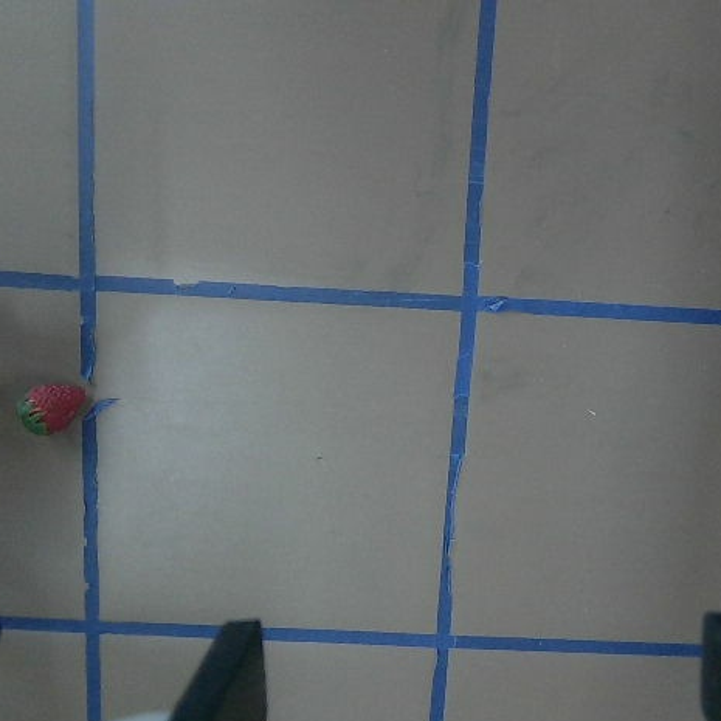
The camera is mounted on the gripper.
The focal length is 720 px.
Tool frame: the strawberry at [47, 407]'s up/down offset from the tool axis? Answer in a sentence.
In the gripper's frame, the strawberry at [47, 407] sits relative to its pointing line, up or down, at 8 millimeters up.

Tell me whether the strawberry at [47, 407] sits left of the fingers. (yes/no)
yes

In gripper-forward terms, how far away is the strawberry at [47, 407] from the tips? Answer in a sentence.
The fingertips would come level with the strawberry at [47, 407] after a forward move of 282 millimeters.

